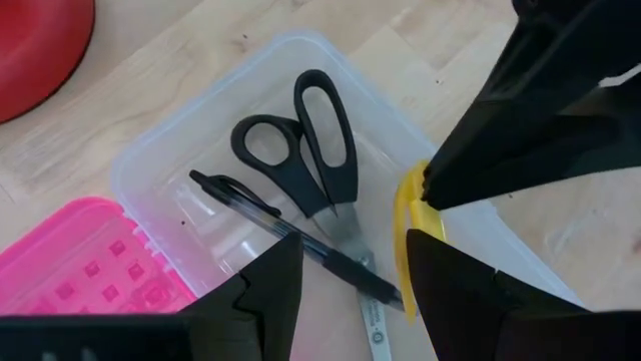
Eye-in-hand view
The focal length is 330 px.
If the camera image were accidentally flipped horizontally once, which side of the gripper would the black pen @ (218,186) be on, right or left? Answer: right
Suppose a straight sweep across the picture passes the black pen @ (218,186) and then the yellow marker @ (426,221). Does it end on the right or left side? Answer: right
